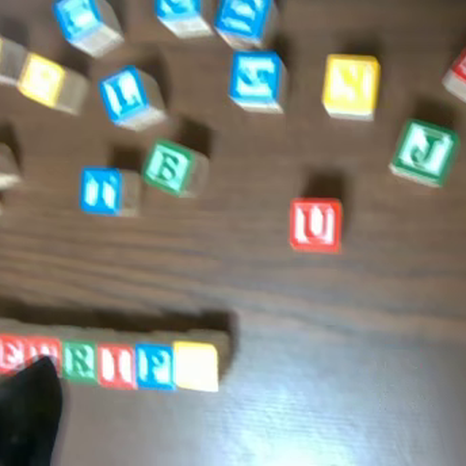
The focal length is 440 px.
To bring the red-framed cube at (314, 213) to the horizontal middle of the image, push it to the left.
To place the blue block at (155, 359) at the red-framed cube at (314, 213), the robot would have to move it horizontally to the right in the image.
The move from the red-framed cube at (314, 213) to the yellow block at (198, 358) in camera left/right, up/down and forward/back is 0.08 m to the left, 0.10 m down and 0.02 m forward.
In this shot, the vertical image direction of the red-framed cube at (314, 213) with respect to the blue block at (155, 359) is up.
